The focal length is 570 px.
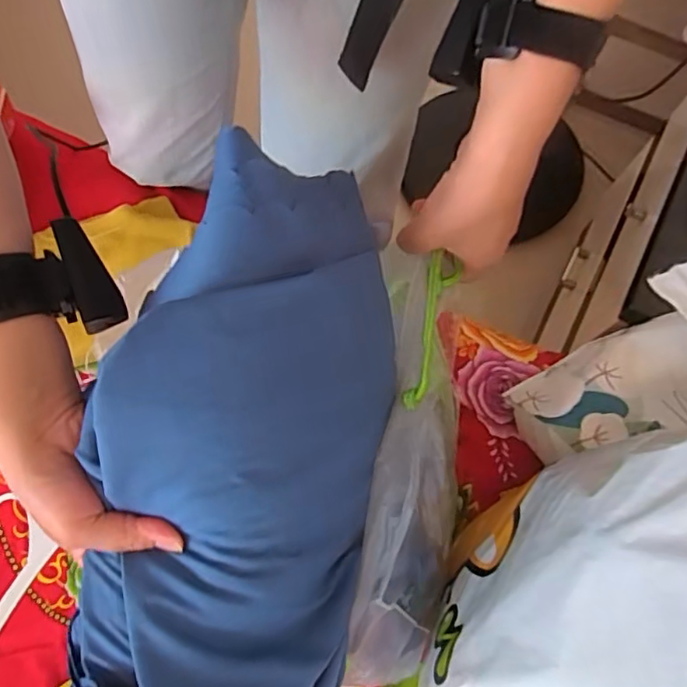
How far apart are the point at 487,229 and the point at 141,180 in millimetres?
437

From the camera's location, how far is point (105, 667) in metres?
0.292

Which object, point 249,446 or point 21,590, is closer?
point 249,446

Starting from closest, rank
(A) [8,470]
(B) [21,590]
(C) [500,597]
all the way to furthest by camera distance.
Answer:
1. (A) [8,470]
2. (C) [500,597]
3. (B) [21,590]

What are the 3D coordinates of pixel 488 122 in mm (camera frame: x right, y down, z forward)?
(82, -129, 369)

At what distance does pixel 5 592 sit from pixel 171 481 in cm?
35.5

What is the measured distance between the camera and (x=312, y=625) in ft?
1.152

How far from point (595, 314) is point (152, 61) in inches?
24.18

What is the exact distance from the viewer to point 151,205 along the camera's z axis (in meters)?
0.669

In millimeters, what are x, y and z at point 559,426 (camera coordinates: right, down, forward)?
(185, 77, 531)

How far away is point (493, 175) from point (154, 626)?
0.334 metres

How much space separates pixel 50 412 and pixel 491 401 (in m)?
0.451

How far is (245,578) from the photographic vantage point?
1.034 ft

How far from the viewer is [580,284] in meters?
0.956

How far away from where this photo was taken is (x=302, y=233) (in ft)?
1.090

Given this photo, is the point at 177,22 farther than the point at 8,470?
Yes

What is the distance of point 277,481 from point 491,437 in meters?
0.342

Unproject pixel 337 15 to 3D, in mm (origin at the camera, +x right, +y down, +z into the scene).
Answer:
(-10, -238, 445)

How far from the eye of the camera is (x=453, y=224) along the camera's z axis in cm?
40.6

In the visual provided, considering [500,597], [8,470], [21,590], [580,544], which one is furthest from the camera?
[21,590]

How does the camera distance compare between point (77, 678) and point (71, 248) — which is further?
point (71, 248)

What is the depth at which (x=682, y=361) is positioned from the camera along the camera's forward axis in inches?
22.16

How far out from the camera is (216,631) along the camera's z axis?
308 mm
